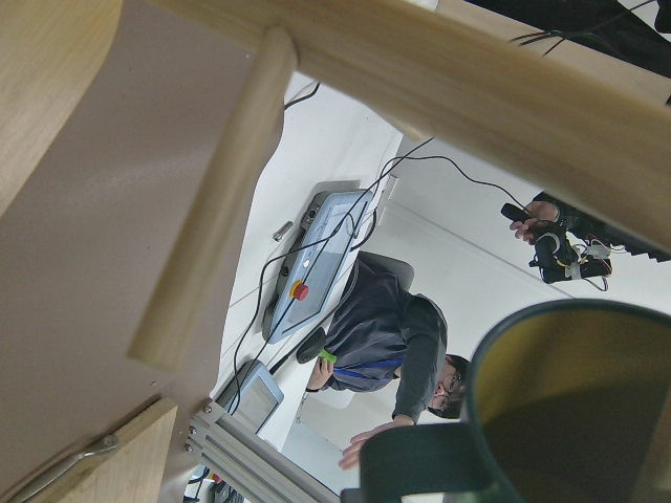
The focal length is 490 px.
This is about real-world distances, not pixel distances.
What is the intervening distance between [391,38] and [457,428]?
9.2cm

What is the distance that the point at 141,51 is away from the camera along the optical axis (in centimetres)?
23.6

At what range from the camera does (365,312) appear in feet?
5.098

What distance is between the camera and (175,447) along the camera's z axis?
51.6cm

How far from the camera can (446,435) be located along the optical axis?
11.8 cm

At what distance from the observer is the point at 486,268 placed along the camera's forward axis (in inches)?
93.37

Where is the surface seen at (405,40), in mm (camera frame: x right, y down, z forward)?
(14, -45, 102)

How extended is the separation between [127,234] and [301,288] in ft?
1.761

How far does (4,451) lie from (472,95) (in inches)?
13.35

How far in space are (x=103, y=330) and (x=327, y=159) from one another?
50.5 cm

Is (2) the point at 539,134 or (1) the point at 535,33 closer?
(2) the point at 539,134

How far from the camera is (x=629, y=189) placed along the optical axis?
9.1 cm

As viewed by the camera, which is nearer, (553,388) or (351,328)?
(553,388)

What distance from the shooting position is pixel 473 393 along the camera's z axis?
128 mm

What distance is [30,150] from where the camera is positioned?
203 millimetres

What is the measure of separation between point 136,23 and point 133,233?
0.123 metres

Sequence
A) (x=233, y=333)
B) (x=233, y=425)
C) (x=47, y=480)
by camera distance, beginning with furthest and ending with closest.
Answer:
1. (x=233, y=333)
2. (x=233, y=425)
3. (x=47, y=480)

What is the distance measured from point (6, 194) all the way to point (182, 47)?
0.377 ft

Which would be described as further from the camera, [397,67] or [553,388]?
[553,388]

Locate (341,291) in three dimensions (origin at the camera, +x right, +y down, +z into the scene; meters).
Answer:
(0.013, 0.093, 1.216)

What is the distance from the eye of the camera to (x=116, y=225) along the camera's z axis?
0.282 metres

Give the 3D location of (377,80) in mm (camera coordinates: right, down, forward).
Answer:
(9, -39, 108)

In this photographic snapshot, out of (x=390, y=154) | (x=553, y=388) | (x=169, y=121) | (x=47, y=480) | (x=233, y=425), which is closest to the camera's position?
(x=553, y=388)
